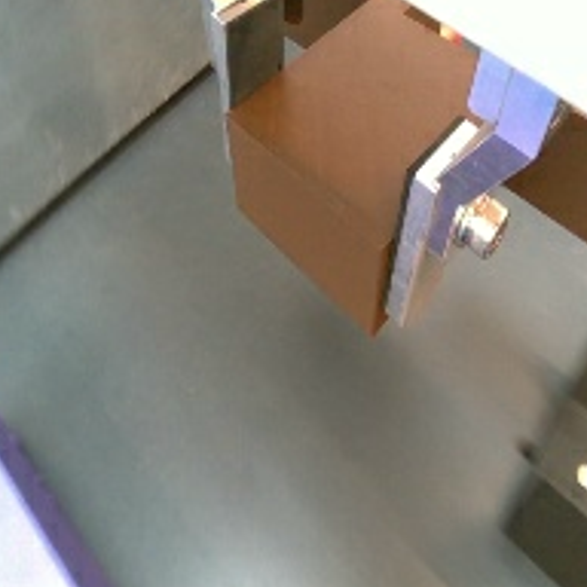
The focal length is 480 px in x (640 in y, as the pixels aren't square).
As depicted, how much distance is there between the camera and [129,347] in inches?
9.76

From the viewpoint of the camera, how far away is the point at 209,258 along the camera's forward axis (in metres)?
0.27

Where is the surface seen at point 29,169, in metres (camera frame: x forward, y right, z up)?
(0.281, -0.156, 0.055)

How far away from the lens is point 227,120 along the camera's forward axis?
0.16 meters

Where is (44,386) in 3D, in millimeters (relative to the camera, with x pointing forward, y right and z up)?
(240, -126, -35)

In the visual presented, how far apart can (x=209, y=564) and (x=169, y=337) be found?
3.53 inches

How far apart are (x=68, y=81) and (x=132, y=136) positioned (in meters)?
0.05

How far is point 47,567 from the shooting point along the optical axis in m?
0.15

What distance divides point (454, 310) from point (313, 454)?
0.09m

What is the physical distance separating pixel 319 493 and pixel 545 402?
4.34 inches

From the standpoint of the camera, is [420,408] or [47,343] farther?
[47,343]

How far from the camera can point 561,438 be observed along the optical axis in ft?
0.68

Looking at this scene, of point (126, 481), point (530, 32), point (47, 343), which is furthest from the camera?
point (47, 343)

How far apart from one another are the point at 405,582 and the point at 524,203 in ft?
0.58

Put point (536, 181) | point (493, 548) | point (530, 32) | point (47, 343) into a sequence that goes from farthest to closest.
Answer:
1. point (47, 343)
2. point (493, 548)
3. point (536, 181)
4. point (530, 32)

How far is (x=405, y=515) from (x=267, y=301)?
10.6 cm

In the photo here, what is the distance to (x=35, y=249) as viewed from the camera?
11.11 inches

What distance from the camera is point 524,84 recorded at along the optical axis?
0.300ft

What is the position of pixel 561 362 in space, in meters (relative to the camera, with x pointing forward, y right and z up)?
(0.229, 0.129, -0.025)

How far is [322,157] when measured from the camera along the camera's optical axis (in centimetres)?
14.5

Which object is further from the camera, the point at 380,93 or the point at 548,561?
the point at 548,561

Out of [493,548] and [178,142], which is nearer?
[493,548]

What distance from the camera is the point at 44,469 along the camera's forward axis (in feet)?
0.72
